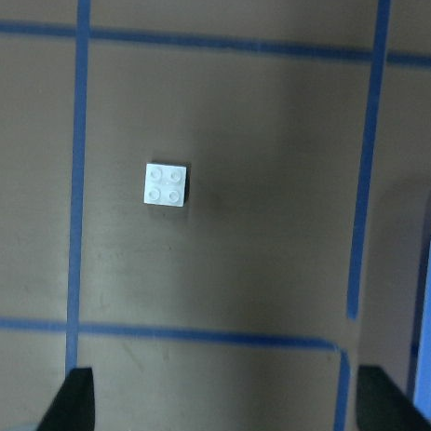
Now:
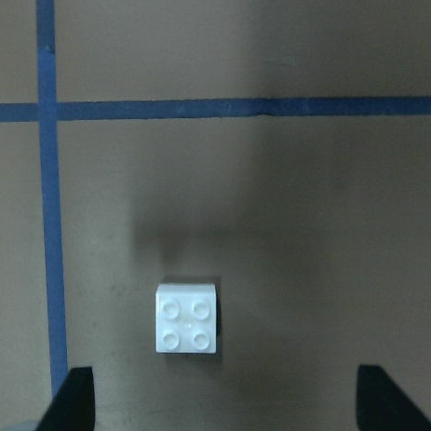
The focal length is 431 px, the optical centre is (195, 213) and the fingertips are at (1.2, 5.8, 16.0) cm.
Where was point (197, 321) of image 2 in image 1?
[172, 183]
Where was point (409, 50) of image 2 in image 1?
[331, 14]
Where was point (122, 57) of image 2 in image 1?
out of view
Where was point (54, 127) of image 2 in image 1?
[86, 43]
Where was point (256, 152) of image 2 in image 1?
[221, 74]
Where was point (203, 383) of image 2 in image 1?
[173, 233]
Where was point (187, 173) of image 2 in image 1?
[174, 86]
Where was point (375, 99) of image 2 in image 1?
[305, 44]
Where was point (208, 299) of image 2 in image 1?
[180, 169]
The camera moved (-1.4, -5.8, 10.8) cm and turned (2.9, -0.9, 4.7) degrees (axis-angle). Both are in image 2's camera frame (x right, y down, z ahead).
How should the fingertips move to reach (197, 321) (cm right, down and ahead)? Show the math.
In image 1: (172, 183)
Lens distortion: small
Without the rotation = (172, 183) rotated by (-2.9, 0.9, -4.7) degrees = (177, 207)
Disparity in y = 207 - 321 = -114 px
Pixels from centre = 207 - 213 = -6 px
Depth = (focal length * move down - pixels from centre * move ahead) / disparity = (431 * (-5.8) - (-6) * 10.8) / (-114) = (-2499.8 - (-64.8)) / (-114) = -2435 / (-114) = 21.4 cm
Right of the camera = (x - centre x) * depth / focal length = (197 - 195) * 21.4 / 431 = 0.1 cm
Down from the camera = (y - centre y) * depth / focal length = (321 - 213) * 21.4 / 431 = 5.4 cm
From the fingertips = (right, down, depth) - fingertips = (0.1, 5.4, 21.4) - (1.2, 5.8, 16.0) = (-1.1, -0.4, 5.4) cm
Would closing now pinch that exact spot? no
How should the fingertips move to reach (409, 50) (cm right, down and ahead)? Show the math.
In image 1: (331, 14)
Lens distortion: small
Without the rotation = (331, 14) rotated by (-2.9, 0.9, -4.7) degrees = (320, 29)
Disparity in x = 320 - 409 = -89 px
Pixels from centre = 320 - 195 = 125 px
Depth = (focal length * move right - pixels from centre * move ahead) / disparity = (431 * (-1.4) - 125 * 10.8) / (-89) = (-603.4 - 1350) / (-89) = -1953.4 / (-89) = 21.9 cm
Right of the camera = (x - centre x) * depth / focal length = (409 - 195) * 21.9 / 431 = 10.9 cm
Down from the camera = (y - centre y) * depth / focal length = (50 - 213) * 21.9 / 431 = -8.3 cm
From the fingertips = (right, down, depth) - fingertips = (10.9, -8.3, 21.9) - (1.2, 5.8, 16.0) = (9.7, -14.1, 5.9) cm
Would closing now pinch that exact spot? no
